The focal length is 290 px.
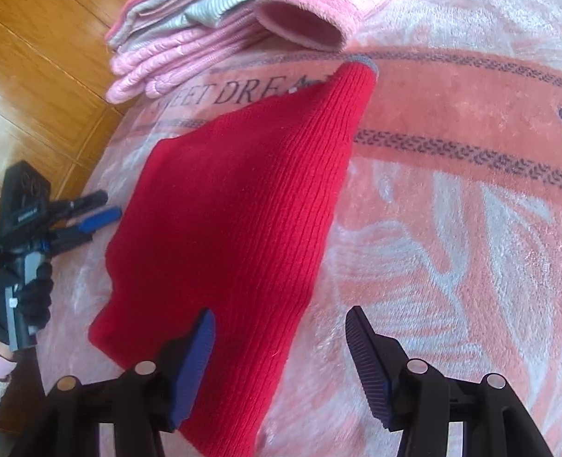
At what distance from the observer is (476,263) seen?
0.125 m

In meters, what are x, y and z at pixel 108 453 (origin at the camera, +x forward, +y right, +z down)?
(0.197, -0.195, 0.251)

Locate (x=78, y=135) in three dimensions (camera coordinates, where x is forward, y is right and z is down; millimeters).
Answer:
(1244, -1140, -539)

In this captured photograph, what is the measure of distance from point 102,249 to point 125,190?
0.309 ft

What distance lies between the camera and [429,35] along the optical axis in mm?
210

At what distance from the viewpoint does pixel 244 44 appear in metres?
0.378

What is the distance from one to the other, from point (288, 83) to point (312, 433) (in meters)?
0.312

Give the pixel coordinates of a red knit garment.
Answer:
[233, 224]

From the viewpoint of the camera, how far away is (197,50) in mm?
386

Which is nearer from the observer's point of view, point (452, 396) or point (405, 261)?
point (452, 396)

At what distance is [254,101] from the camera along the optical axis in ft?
0.977

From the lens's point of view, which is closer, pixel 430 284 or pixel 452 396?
pixel 452 396

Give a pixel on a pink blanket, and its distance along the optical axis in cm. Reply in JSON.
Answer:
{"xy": [488, 247], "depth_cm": 12.4}

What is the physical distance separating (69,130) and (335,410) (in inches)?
68.39

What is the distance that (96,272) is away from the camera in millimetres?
333

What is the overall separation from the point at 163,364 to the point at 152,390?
0.036 ft

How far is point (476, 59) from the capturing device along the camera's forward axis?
171mm

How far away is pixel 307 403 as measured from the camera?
0.465 feet

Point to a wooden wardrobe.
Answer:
(2,62)

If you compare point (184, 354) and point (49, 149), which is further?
point (49, 149)
